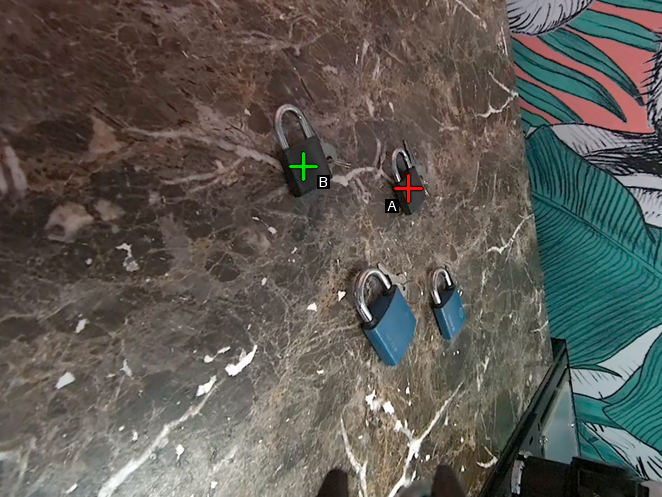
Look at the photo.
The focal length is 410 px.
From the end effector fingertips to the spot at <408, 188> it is 28 cm.
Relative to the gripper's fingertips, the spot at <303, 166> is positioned 5 cm left, 2 cm up and 19 cm forward.
